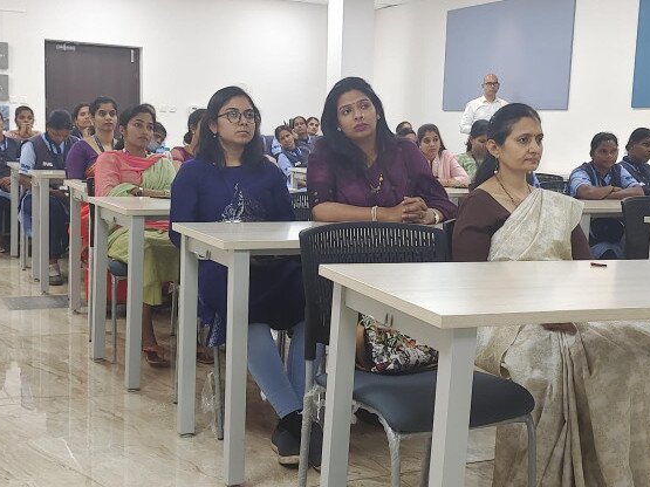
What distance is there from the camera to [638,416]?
2.35 meters

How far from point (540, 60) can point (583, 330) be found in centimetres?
797

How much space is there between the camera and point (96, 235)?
391 cm

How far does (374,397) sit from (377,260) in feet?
1.74

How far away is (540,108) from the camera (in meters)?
9.87

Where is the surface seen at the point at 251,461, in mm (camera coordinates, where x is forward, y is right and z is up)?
(2890, -238, -705)

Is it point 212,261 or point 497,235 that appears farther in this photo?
point 212,261

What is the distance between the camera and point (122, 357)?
4.11 meters

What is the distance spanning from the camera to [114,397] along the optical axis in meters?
3.54

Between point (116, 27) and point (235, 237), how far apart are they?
9.85m

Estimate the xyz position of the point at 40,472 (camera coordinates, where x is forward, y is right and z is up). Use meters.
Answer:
(2.74, -0.86, -0.70)

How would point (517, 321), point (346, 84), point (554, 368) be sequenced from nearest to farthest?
point (517, 321) → point (554, 368) → point (346, 84)

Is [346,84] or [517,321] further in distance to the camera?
[346,84]

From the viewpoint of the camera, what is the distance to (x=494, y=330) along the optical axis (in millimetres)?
2456

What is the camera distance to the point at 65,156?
642 centimetres

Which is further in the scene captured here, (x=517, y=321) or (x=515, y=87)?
(x=515, y=87)

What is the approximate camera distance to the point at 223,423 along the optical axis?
315 cm

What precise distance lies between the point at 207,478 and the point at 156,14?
33.4 feet

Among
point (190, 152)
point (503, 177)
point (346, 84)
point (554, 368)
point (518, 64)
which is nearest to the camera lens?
point (554, 368)

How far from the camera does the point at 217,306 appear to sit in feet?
10.4

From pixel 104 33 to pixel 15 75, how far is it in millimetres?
1276

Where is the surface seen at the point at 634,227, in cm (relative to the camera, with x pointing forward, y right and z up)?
(413, 144, 7)

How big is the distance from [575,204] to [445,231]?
401 millimetres
